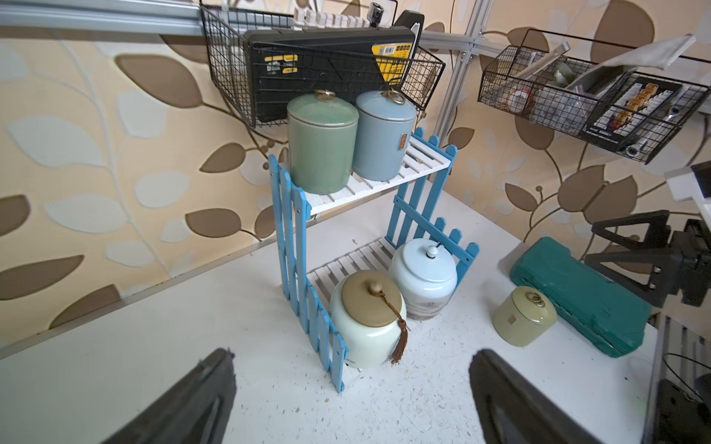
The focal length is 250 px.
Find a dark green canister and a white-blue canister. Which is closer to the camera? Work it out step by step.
Dark green canister: pixel (322, 116), depth ≈ 25.4 cm
White-blue canister: pixel (386, 119), depth ≈ 29.2 cm
Depths: 25.4 < 29.2
Closer: dark green canister
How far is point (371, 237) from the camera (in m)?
0.67
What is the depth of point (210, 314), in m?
0.46
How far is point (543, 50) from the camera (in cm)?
62.1
